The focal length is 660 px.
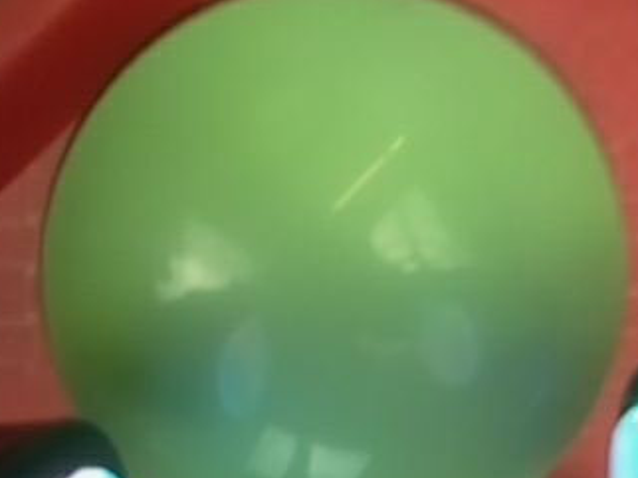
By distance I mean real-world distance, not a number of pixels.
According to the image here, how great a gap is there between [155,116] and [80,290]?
0.073ft

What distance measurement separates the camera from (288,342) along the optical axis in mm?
77

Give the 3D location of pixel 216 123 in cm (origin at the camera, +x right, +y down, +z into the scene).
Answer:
(-1.2, -1.3, 7.5)

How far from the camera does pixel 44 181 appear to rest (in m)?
0.109

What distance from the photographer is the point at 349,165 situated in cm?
7.5

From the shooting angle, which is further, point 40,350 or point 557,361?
point 40,350

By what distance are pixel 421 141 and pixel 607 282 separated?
29 mm

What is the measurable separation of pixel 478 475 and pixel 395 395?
15 millimetres

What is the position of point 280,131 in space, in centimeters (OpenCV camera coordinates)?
(-0.4, -1.2, 7.5)

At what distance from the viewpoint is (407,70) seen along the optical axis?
0.244 ft

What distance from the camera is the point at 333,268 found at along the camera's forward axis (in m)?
0.076

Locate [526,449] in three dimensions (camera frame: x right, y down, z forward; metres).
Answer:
(0.025, 0.026, 0.078)

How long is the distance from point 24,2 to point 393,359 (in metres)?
0.069

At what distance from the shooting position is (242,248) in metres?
0.076

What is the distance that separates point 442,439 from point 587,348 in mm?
21

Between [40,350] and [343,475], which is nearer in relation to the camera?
[343,475]

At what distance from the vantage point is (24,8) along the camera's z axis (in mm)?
91

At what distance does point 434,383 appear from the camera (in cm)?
7.7

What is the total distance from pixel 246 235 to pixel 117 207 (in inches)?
0.60

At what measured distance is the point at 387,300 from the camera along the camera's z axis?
76 millimetres
